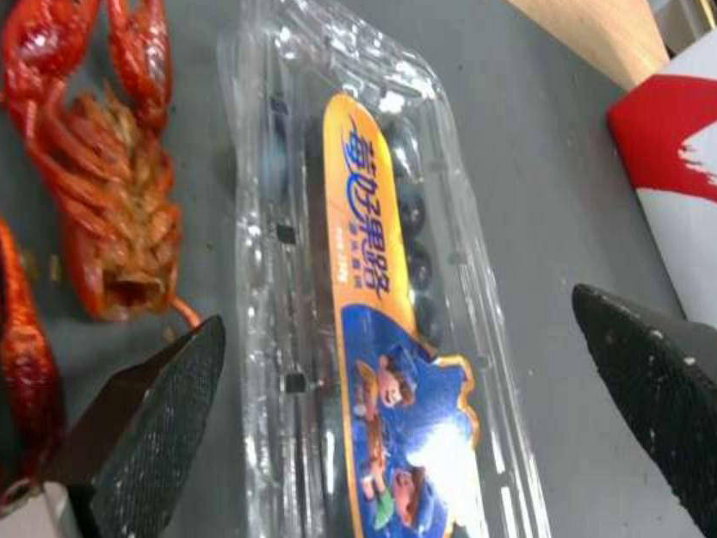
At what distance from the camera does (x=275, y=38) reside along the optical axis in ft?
0.605

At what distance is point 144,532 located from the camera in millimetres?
77

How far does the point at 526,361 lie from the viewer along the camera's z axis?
9.24 inches

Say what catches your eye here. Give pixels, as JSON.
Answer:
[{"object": "lid", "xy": [379, 308]}]

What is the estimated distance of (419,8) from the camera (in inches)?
11.02

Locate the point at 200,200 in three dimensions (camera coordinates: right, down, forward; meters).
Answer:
(-0.058, -0.019, 0.155)

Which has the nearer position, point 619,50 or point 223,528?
point 223,528

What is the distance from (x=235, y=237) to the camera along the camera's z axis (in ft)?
0.520

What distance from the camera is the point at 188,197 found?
0.153 m

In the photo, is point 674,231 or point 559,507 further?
point 674,231

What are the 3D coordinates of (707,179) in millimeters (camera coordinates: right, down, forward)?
(298, -57, 355)

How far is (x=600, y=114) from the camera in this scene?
41.4 cm

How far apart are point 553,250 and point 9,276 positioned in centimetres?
28.7

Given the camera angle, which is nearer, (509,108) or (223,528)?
(223,528)

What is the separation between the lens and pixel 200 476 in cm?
12.9

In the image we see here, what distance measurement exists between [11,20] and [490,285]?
0.703ft

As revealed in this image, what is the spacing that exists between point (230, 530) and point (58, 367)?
6.1cm

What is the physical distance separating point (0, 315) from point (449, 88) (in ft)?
0.800
